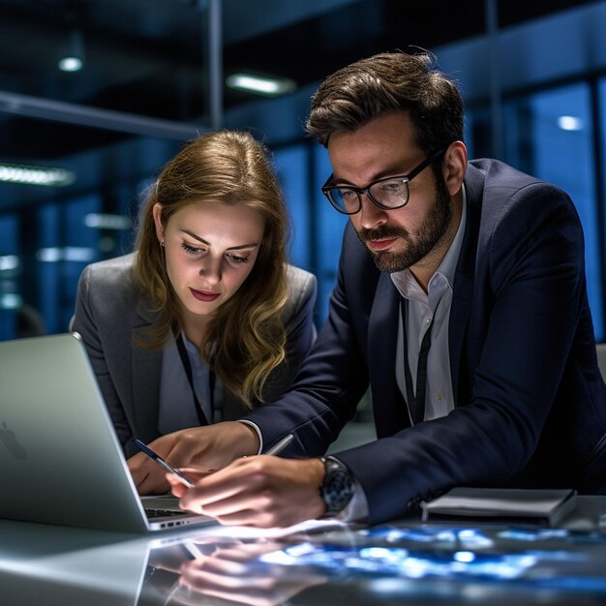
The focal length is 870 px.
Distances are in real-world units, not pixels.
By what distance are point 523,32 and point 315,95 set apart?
4368 mm

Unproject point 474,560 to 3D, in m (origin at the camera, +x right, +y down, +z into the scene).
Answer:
(0.18, 0.28, 0.93)

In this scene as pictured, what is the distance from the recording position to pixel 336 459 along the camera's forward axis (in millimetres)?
1187

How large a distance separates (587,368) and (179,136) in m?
4.08

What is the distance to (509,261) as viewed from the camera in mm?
1545

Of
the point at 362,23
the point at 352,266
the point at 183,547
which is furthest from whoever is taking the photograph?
the point at 362,23

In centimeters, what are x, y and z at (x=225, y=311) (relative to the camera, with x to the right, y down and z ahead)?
(-19, 2, 209)

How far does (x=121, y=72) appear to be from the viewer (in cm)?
507

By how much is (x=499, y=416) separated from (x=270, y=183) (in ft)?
3.05

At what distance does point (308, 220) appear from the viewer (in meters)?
6.42

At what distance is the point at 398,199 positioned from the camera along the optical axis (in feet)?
5.32

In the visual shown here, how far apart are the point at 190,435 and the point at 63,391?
0.45 metres

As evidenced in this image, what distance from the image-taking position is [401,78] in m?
1.67

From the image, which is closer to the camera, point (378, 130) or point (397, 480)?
point (397, 480)

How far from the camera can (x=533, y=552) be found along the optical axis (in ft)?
3.14

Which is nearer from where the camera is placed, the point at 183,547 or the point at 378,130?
the point at 183,547

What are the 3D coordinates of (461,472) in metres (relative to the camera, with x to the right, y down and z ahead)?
(0.23, 0.25, 1.28)

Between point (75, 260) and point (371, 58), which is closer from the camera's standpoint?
point (371, 58)

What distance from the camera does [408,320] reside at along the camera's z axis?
5.98 ft

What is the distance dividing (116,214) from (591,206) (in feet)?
9.87

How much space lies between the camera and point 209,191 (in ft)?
6.31

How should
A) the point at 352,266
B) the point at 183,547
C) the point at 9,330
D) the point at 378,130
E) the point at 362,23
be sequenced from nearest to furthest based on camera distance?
the point at 183,547 < the point at 378,130 < the point at 352,266 < the point at 9,330 < the point at 362,23

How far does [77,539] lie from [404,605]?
54 centimetres
